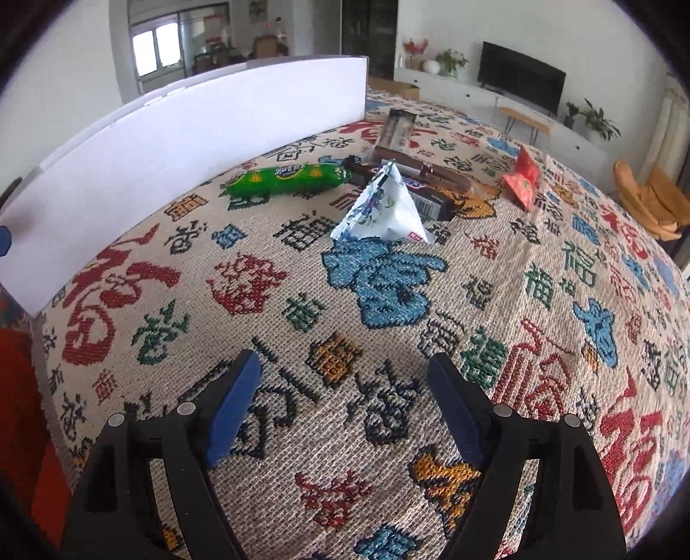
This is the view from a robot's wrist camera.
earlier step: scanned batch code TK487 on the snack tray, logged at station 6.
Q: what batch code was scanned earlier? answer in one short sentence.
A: the batch code scanned was TK487.
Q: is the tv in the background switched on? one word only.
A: no
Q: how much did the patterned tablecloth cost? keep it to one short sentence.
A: i can't tell its price from the photo.
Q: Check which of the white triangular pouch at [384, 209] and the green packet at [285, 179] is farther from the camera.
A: The green packet
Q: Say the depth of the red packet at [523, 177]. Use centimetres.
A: 20.3 centimeters
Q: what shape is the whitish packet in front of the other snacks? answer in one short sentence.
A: it's roughly a triangular pyramid.
